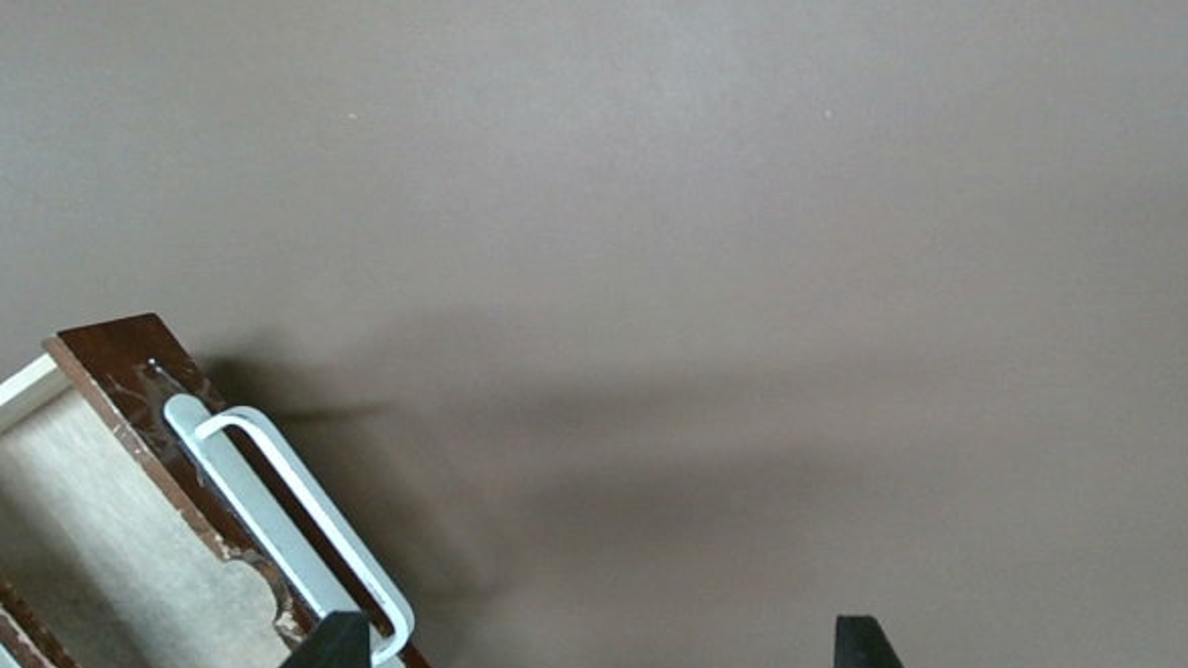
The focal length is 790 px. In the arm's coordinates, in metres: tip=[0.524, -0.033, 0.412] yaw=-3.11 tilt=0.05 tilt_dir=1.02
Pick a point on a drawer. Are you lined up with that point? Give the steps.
Drawer: pixel (124, 549)
Going straight down, the gripper lands at: (650, 292)
Offset right in the image ≈ -0.309 m
Offset up in the image ≈ -0.130 m
Image right, in the arm's axes = (cos(yaw), sin(yaw)) = (cos(-3.11), sin(-3.11)) = (-1.000, -0.032)
Image up, in the arm's axes = (-sin(yaw), cos(yaw)) = (0.032, -1.000)
Move = offset right × image right + offset up × image up = -0.309 × (-1.000, -0.032) + (-0.130) × (0.032, -1.000) = (0.305, 0.140) m
New position = tip + move = (0.524, -0.033) + (0.305, 0.140) = (0.829, 0.107) m
Distance to move = √(0.305² + 0.140²) = 0.336 m
Lined up (within 0.02 m)? 0.336 ≥ 0.02, so no
